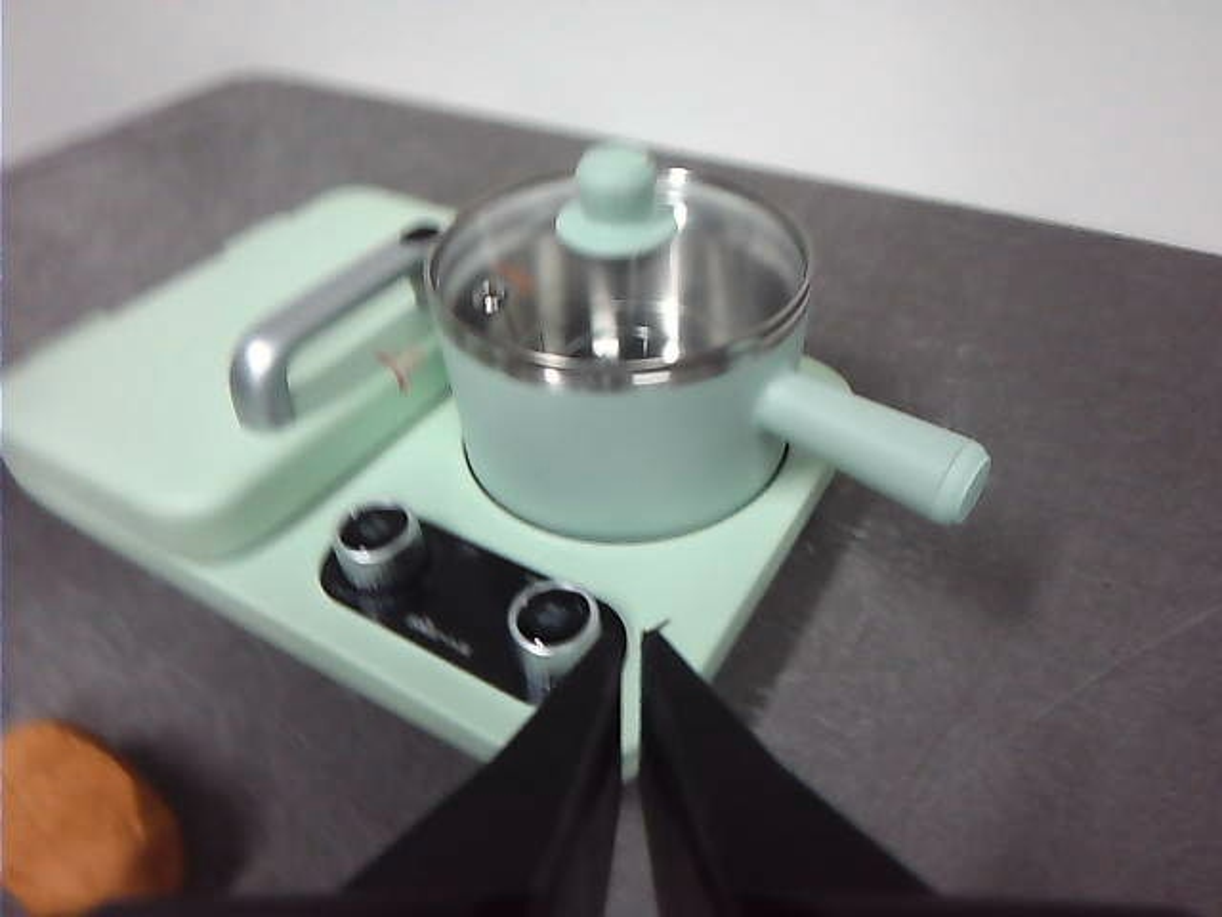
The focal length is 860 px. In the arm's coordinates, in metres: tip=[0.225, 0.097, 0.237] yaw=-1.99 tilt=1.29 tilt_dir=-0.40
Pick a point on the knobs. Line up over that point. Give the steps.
Knobs: at (554, 619)
Where the gripper would land: below the picture
Gap right in the picture: about -0.036 m
Gap up in the picture: about 0.126 m
Picture right, in the arm's axes = (cos(yaw), sin(yaw)) = (cos(-1.99), sin(-1.99)) = (-0.407, -0.913)
Picture up, in the arm's axes = (-sin(yaw), cos(yaw)) = (0.913, -0.407)
Move = gap right * picture right + gap up * picture up = -0.036 * (-0.407, -0.913) + 0.126 * (0.913, -0.407) = (0.130, -0.018) m
New position = tip + move = (0.225, 0.097) + (0.130, -0.018) = (0.355, 0.079) m
Distance to move = sqrt(0.130^2 + (-0.018)^2) = 0.131 m
Lined up already (within 0.02 m)? 0.131 >= 0.02, so no
